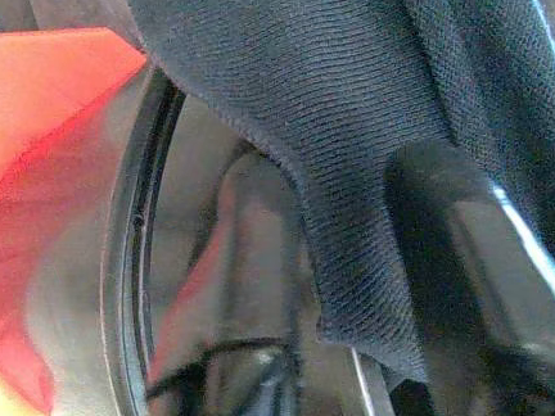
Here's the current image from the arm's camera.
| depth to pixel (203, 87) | 11.0 cm |
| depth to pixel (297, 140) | 10.3 cm |
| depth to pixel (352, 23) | 11.2 cm |
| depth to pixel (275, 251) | 7.0 cm |
